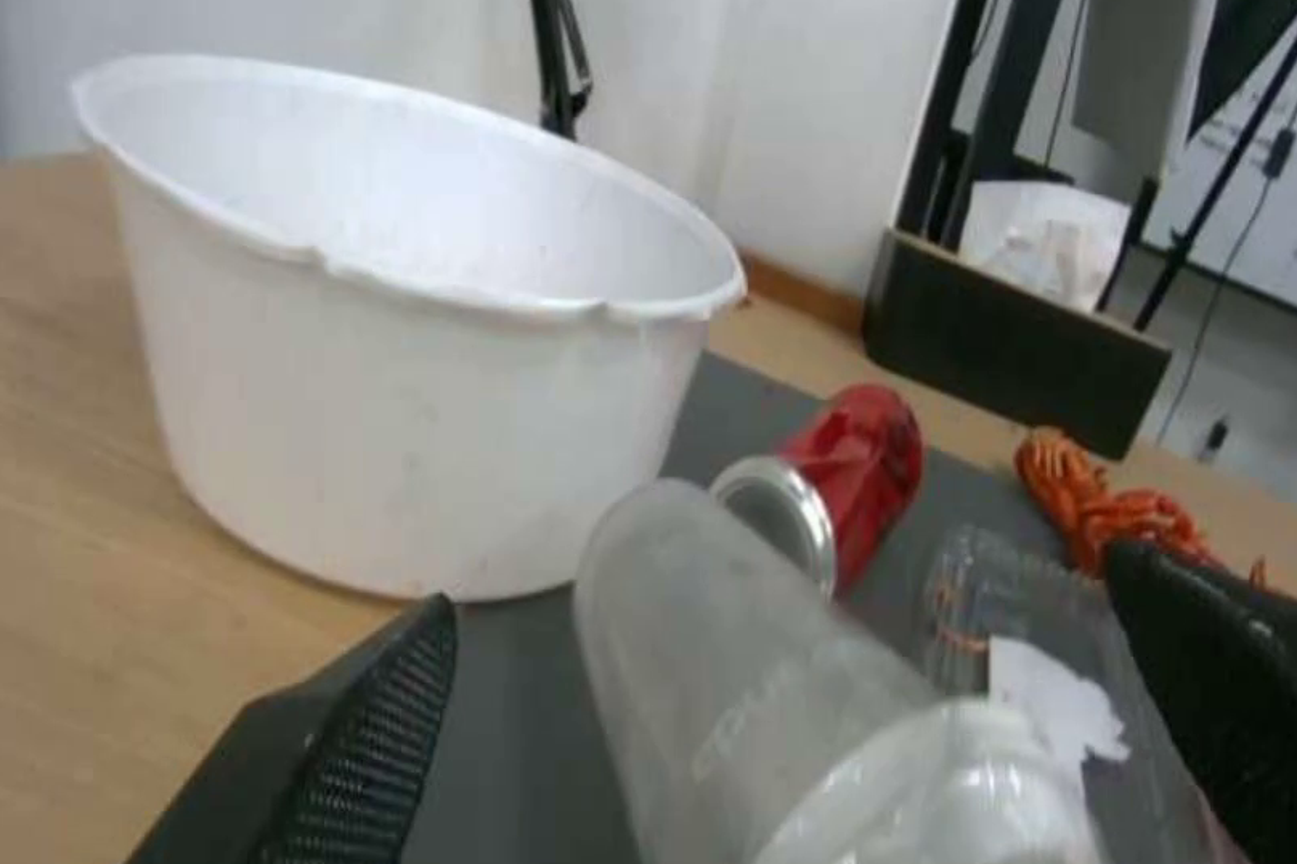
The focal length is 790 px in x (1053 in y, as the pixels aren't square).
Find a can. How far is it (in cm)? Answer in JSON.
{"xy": [838, 458], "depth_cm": 31.5}
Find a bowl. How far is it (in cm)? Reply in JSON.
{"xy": [405, 355], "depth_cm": 21.1}
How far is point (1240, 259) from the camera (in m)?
2.306
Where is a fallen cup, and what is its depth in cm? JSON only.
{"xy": [838, 806], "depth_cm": 12.5}
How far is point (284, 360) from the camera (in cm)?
21.4
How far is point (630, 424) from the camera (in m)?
0.257
